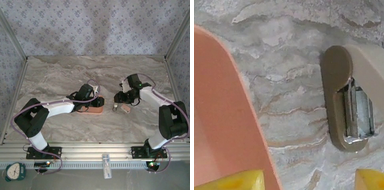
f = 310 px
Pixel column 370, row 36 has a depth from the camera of 23 cm.
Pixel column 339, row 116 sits 20 cm from the camera.
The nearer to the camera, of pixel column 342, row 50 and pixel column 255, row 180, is pixel column 255, row 180.
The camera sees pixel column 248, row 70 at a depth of 17 cm.
